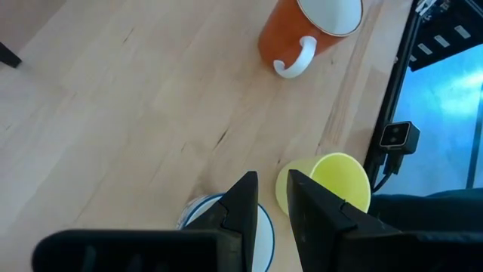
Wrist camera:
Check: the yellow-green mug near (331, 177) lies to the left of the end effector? No.
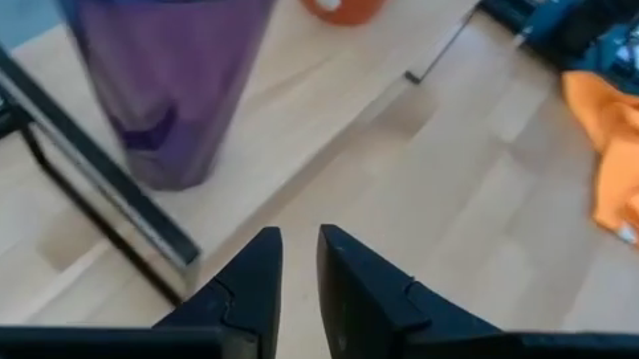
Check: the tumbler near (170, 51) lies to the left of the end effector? Yes.
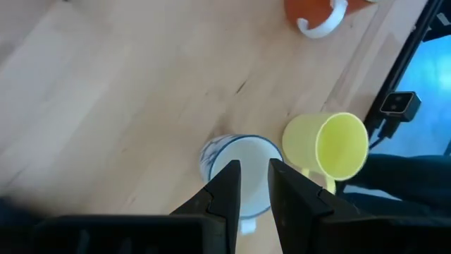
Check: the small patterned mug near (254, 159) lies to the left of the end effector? No.
